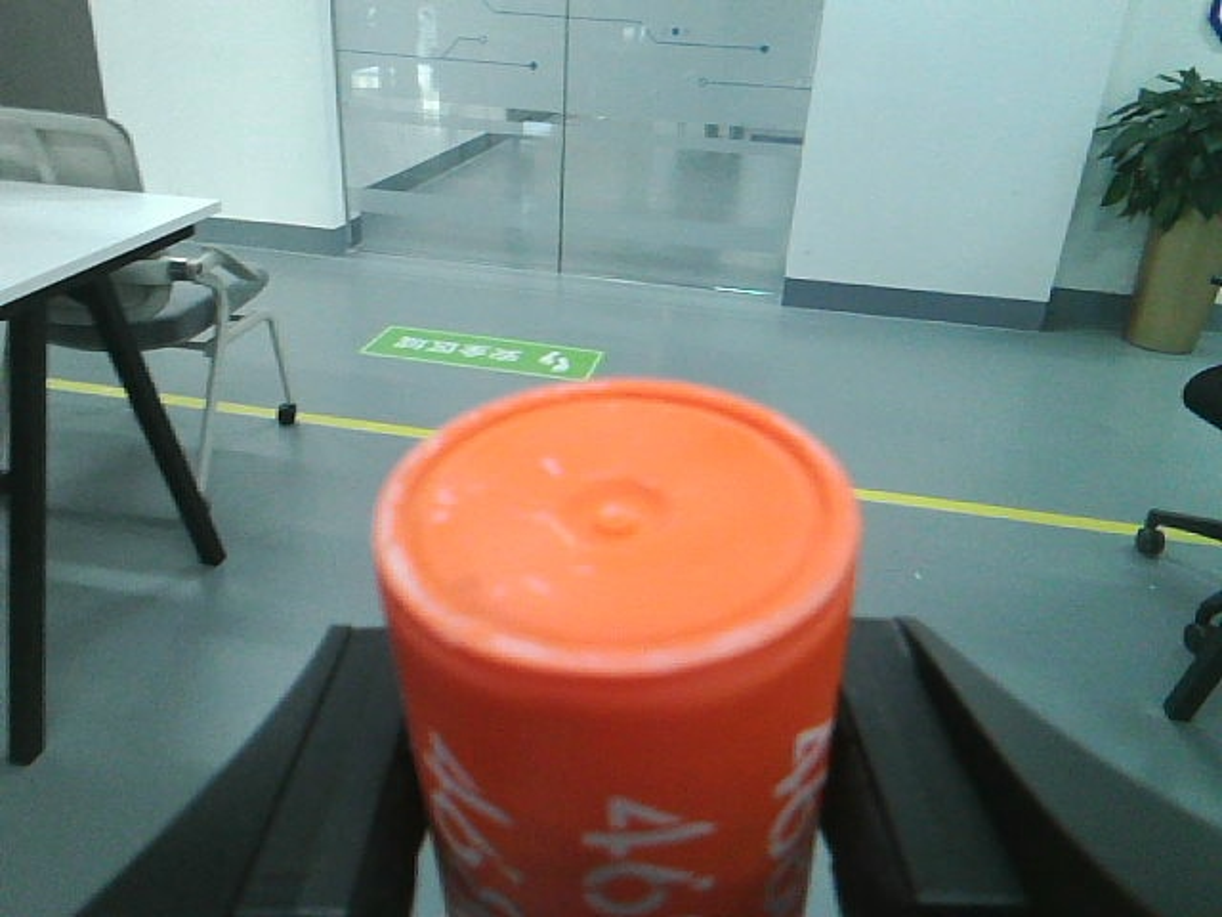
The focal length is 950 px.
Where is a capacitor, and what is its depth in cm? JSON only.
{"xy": [615, 554], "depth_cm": 8.1}
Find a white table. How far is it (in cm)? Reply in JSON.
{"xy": [77, 218], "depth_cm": 152.3}
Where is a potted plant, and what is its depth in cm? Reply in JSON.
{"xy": [1165, 155], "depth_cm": 312.0}
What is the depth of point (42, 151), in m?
1.754
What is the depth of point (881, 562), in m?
2.054
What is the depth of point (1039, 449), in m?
2.606
